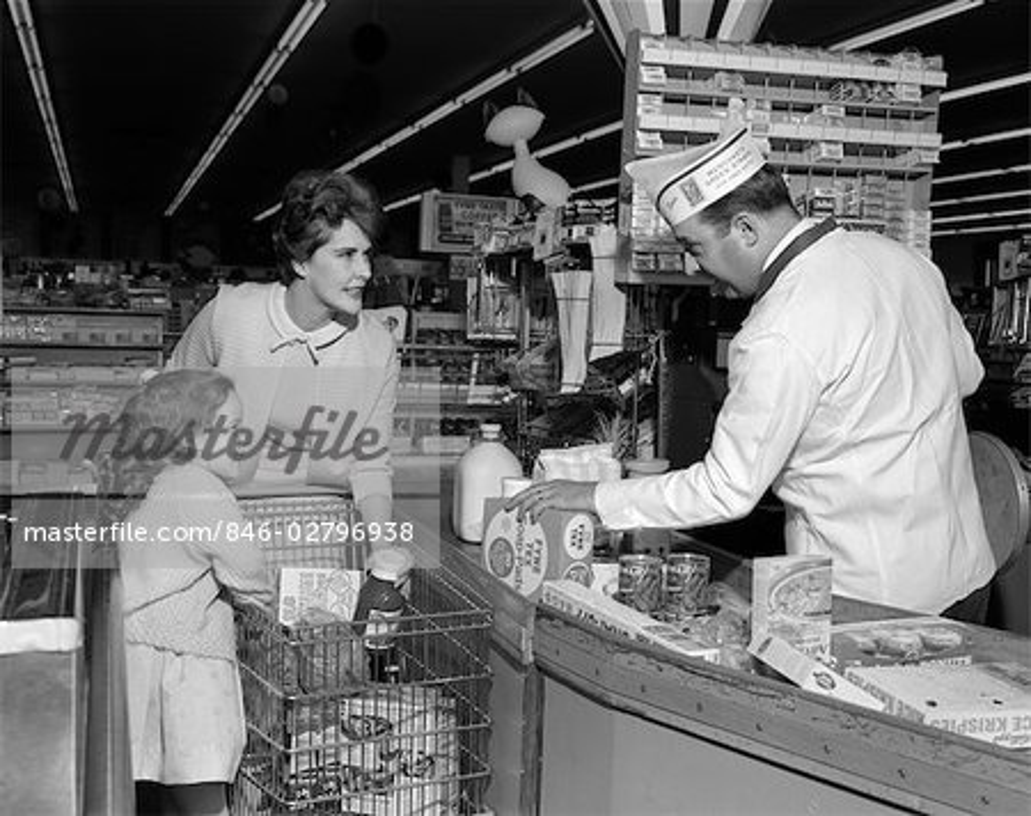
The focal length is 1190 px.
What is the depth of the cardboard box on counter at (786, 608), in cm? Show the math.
Edges: (814, 555), (815, 658)
Real size ≈ 15.3 cm
Size in the image = √((815 − 814)² + (658 − 555)²) = 103 px
Depth = focal length × real size / size in the image = 1190 × 15.3 / 103 = 176.8 cm
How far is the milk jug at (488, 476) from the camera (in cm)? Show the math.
Edges: (507, 447), (455, 535)
Real size ≈ 23.8 cm
Size in the image = √((507 − 455)² + (535 − 447)²) = 102 px
Depth = focal length × real size / size in the image = 1190 × 23.8 / 102 = 277.7 cm
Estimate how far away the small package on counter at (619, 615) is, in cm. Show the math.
Edges: (542, 586), (719, 656)
Real size ≈ 30.4 cm
Size in the image = √((719 − 542)² + (656 − 586)²) = 190 px
Depth = focal length × real size / size in the image = 1190 × 30.4 / 190 = 190.4 cm
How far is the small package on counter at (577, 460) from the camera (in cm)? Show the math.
Edges: (533, 468), (620, 462)
Real size ≈ 18.4 cm
Size in the image = √((620 − 533)² + (468 − 462)²) = 87 px
Depth = focal length × real size / size in the image = 1190 × 18.4 / 87 = 251.7 cm
